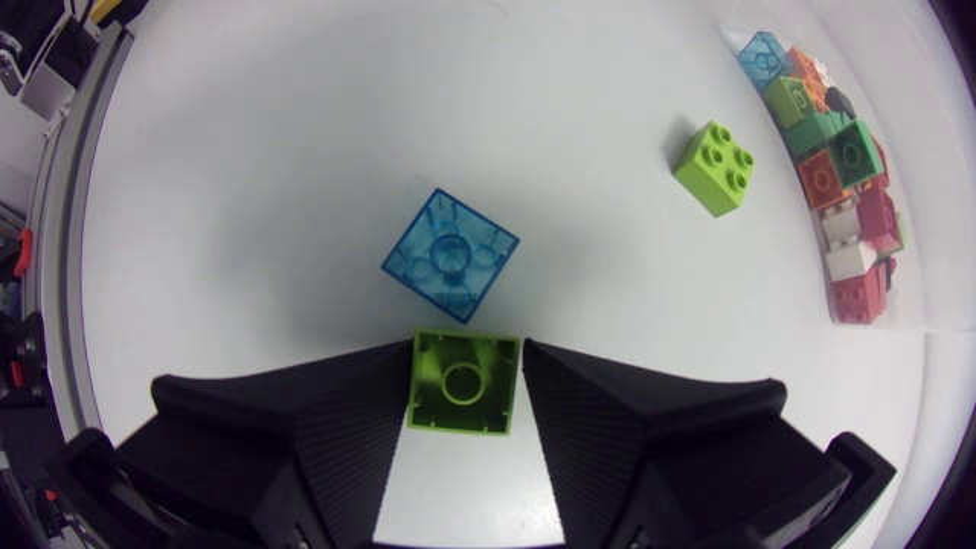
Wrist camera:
How wide do my fingers need to spread to hold the translucent blue brick at (449, 256) (centimeters)? No need to be exact.
3
How far away does the translucent blue brick at (449, 256) sit from the point where this was shot (centimeters)? No need to be exact.
11
Find the depth of the lime-green brick at (712, 170). (in centimeters) No need to be exact.
12
